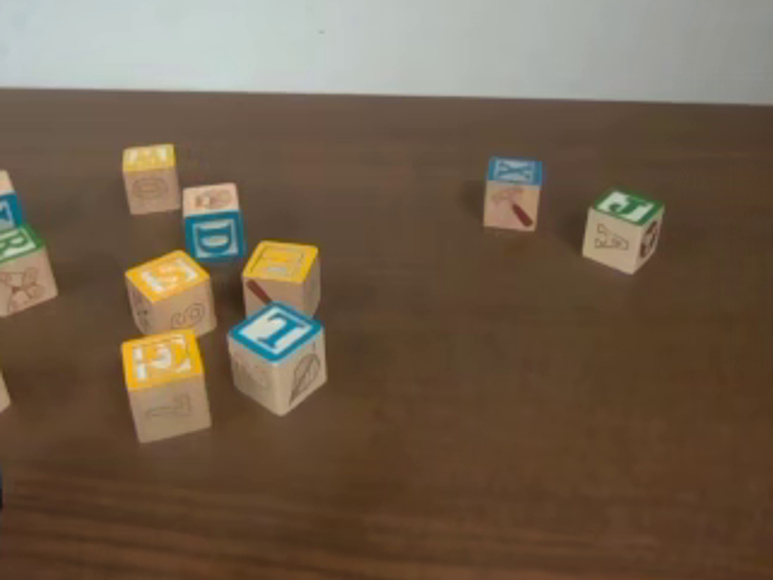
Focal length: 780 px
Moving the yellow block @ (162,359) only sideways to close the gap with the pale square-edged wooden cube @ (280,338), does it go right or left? Right
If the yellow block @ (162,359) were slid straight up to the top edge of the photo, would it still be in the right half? No
